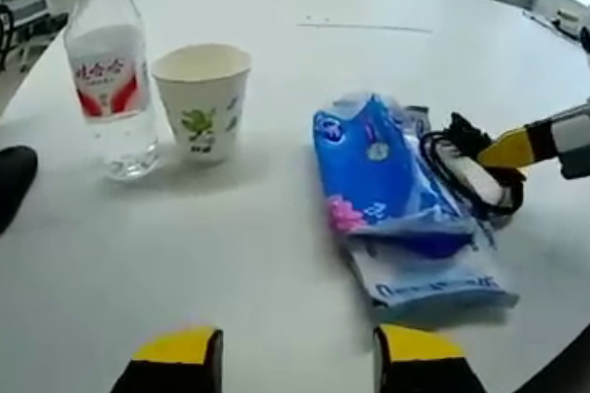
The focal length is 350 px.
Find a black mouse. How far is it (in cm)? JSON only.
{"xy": [7, 178], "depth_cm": 20.7}
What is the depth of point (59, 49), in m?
0.443
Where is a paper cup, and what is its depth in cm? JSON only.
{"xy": [202, 134], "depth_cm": 24.6}
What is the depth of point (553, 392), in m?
0.146
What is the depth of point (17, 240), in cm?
19.4
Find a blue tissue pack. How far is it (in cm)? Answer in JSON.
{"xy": [416, 243], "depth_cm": 21.1}
